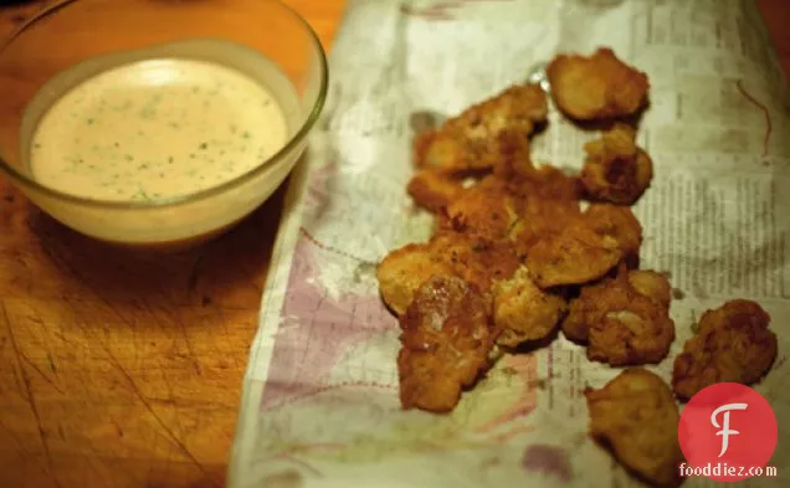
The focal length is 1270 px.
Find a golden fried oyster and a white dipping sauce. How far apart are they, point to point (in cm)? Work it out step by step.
Golden fried oyster: at (445, 263), depth ~ 50.8 cm
White dipping sauce: at (157, 131), depth ~ 54.7 cm
Gap across the image ~ 13.5 cm
Depth gap = 54.7 - 50.8 = 3.9 cm
Total distance = sqrt(gap across the image**2 + depth gap**2) = sqrt(13.5**2 + 3.9**2) = 14.1 cm
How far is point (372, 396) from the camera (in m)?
0.479
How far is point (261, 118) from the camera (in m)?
0.560
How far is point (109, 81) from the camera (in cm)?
57.8
